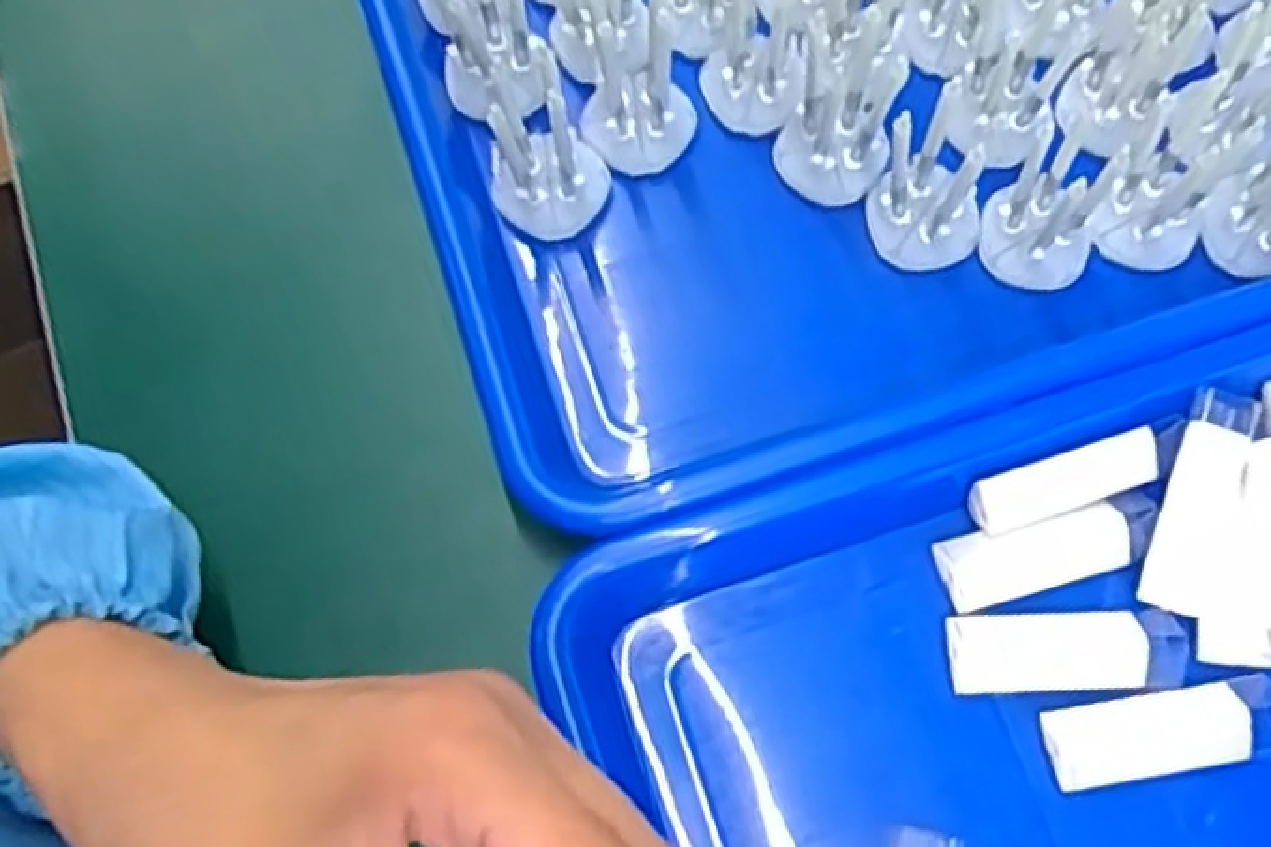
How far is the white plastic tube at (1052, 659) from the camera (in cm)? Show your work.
Endpoints: (947, 656), (1189, 648)
Actual size ≈ 7.0 cm
Apparent size = sqrt((1189 - 947)^2 + (656 - 648)^2) = 242 px
Focal length ≈ 1170 px
Distance from the camera = focal length * actual size / apparent size = 1170 * 7.0 / 242 = 33.8 cm
